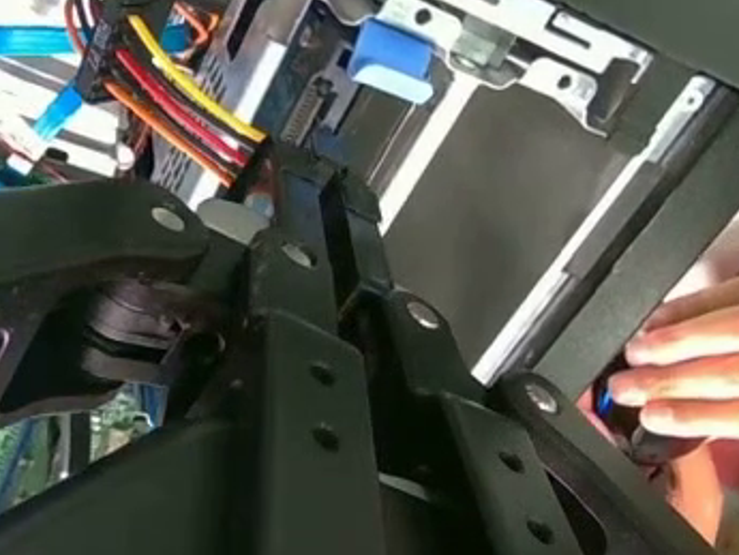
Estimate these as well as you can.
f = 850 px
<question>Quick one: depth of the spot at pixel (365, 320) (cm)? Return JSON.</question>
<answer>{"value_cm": 12.9}</answer>
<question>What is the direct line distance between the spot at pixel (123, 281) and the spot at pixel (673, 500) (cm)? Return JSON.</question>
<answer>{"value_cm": 44.8}</answer>
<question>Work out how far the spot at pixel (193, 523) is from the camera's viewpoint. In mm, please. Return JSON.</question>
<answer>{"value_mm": 74}</answer>
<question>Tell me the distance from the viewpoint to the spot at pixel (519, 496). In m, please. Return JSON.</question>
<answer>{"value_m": 0.091}</answer>
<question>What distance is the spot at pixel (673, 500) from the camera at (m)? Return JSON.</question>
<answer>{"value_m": 0.488}</answer>
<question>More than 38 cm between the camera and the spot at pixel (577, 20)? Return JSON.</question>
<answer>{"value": false}</answer>
